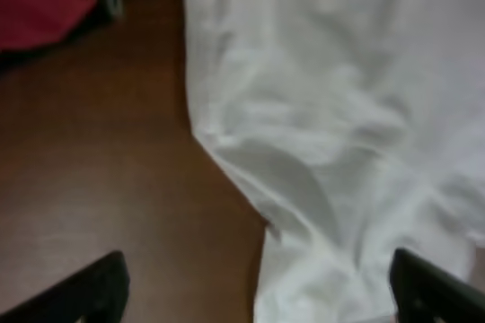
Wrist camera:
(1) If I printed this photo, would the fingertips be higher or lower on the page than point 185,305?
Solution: The fingertips are higher in the photo.
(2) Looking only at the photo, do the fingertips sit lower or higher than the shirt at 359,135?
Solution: The fingertips are lower in the photo.
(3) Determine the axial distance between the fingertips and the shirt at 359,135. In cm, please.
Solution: Still 11.0cm.
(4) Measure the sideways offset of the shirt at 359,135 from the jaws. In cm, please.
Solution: Maybe 6.5cm to the right.
